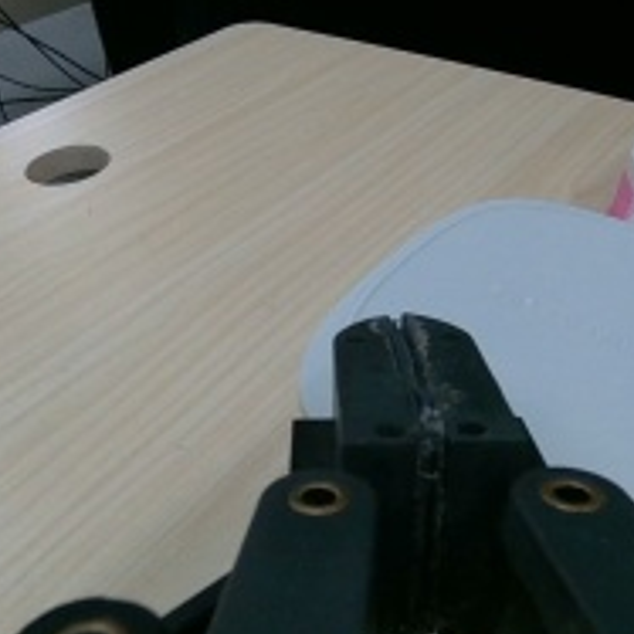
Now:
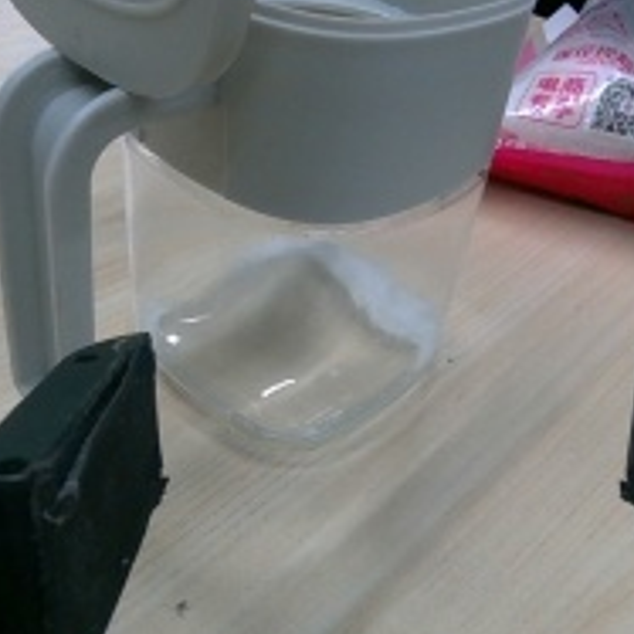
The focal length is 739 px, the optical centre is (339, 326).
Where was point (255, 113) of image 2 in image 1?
hidden
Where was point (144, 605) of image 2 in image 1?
out of view
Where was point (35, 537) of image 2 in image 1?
on the gripper
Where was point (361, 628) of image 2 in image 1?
out of view
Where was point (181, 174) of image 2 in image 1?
hidden
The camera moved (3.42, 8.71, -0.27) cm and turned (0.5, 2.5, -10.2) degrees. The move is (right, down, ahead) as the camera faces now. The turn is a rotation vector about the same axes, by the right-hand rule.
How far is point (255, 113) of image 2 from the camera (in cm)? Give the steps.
Match in image 1: hidden, so can't triangulate
Depth ~ 12.4 cm
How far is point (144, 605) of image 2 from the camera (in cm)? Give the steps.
Match in image 1: out of view, so can't triangulate
Depth ~ 14.5 cm
